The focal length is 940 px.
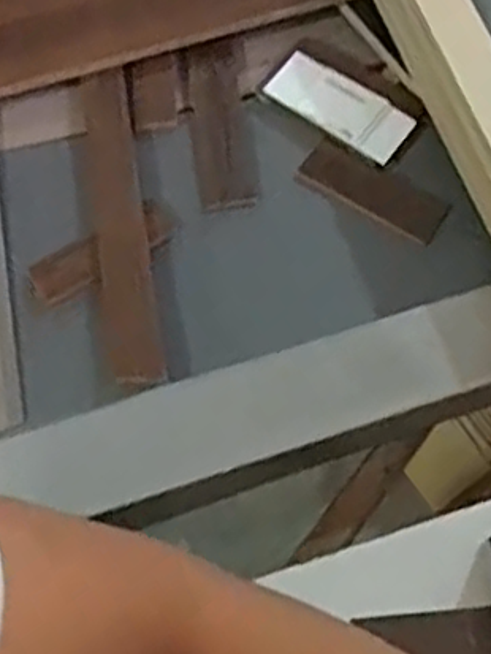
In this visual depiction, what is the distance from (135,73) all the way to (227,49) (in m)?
0.081

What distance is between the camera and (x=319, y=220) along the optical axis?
74.0 cm

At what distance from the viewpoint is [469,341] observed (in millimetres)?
649

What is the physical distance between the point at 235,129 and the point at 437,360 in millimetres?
263

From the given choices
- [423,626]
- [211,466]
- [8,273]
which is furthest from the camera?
[8,273]

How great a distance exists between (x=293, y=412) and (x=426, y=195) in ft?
0.706

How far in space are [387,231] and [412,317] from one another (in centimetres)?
9.7

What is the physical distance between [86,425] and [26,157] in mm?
242

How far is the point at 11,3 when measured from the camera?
0.806 metres

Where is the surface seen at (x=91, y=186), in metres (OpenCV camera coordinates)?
(-0.123, -0.113, 0.744)

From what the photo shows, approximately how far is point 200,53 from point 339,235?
0.201 metres

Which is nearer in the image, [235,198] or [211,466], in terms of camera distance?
[211,466]

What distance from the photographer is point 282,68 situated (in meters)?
0.762

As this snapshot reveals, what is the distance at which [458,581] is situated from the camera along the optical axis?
0.566 meters

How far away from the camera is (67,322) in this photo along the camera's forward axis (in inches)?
27.72

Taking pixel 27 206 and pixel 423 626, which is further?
pixel 27 206

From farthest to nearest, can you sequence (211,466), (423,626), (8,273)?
1. (8,273)
2. (211,466)
3. (423,626)

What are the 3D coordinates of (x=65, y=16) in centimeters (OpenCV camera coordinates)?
(-15.6, -26.7, 78.6)

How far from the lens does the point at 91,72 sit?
772mm

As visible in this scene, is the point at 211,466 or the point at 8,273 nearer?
the point at 211,466

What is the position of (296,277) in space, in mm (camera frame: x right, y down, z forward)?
(40, -38, 723)

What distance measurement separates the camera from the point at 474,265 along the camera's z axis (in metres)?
0.701

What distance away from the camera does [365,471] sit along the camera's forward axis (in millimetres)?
670
